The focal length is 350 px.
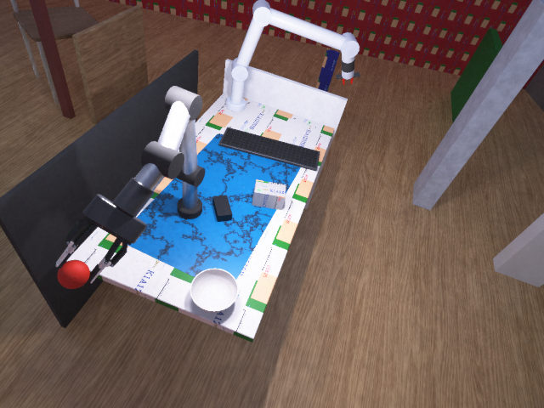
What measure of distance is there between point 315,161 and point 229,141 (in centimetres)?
38.5

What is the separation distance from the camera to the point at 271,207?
132.2 centimetres

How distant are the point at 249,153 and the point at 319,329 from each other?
88.8 cm

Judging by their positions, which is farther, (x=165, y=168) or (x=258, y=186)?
(x=258, y=186)

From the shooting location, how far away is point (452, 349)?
1.729m

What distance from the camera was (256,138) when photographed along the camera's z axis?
1575 millimetres

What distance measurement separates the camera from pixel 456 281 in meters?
2.021

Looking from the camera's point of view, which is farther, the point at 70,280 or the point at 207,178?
the point at 207,178

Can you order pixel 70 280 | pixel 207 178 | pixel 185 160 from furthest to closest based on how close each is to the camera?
pixel 207 178, pixel 185 160, pixel 70 280

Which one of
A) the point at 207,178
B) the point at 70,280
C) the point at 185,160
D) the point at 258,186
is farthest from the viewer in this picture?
the point at 207,178

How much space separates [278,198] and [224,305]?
43.9 cm

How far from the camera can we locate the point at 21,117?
7.592ft

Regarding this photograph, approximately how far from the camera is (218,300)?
1036mm

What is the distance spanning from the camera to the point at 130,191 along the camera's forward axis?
76.8 centimetres

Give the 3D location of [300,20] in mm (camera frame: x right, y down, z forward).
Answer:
(116, -744, 1438)

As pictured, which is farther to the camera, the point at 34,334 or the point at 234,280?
the point at 34,334

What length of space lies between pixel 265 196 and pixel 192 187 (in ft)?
0.903

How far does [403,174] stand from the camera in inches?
103.00

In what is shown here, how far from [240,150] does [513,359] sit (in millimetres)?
1677

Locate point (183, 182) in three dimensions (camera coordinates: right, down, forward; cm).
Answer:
(-28.3, -6.9, 113.0)

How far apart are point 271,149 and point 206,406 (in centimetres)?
107.2

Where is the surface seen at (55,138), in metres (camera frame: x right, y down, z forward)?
(-1.369, -0.417, 2.241)

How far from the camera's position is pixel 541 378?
1707 mm
